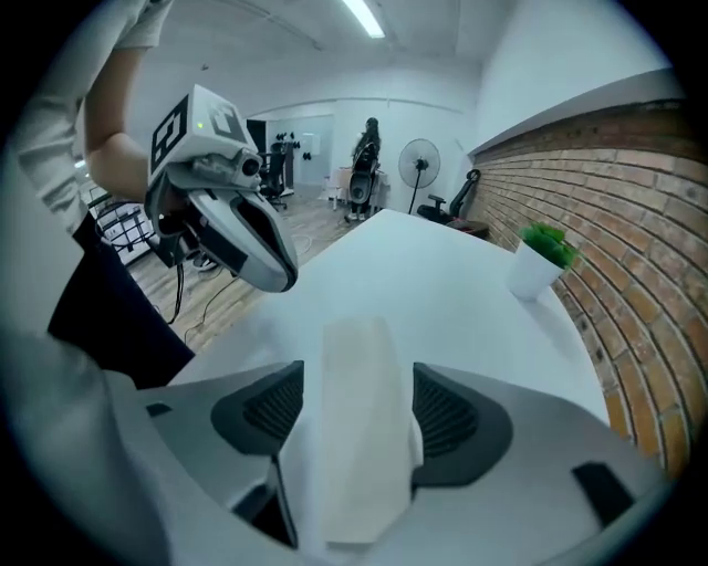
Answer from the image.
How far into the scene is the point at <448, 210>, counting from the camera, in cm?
about 225.8 centimeters

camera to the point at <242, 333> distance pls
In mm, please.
about 142 millimeters

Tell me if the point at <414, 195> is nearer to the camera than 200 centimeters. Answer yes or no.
no

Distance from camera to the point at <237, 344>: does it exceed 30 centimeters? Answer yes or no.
no

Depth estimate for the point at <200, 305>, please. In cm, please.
about 102.8 centimeters

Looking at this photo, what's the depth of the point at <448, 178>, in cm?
about 246.1 centimeters

